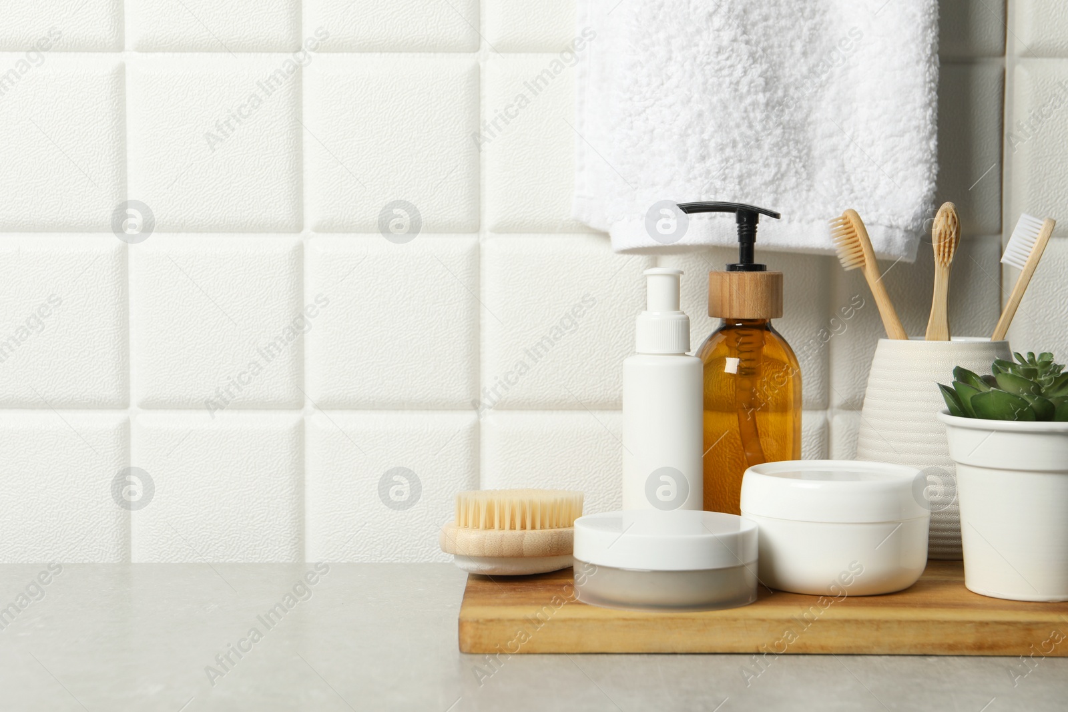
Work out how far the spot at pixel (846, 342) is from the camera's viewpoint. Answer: Roughly 794 millimeters from the viewpoint.
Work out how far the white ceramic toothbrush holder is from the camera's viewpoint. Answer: Roughly 706 millimeters from the viewpoint.
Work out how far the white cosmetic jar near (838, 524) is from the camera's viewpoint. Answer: Roughly 635 millimeters from the viewpoint.
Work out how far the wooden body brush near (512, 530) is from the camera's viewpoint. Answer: Roughly 686 millimeters from the viewpoint.
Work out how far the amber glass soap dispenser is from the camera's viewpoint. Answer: Roughly 726 millimeters from the viewpoint.
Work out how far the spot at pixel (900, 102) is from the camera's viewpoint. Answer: Roughly 739 millimeters from the viewpoint.
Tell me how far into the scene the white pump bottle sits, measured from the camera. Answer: It's roughly 698 millimeters from the lens.
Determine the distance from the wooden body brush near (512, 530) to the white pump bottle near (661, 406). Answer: It comes to 104 millimeters.
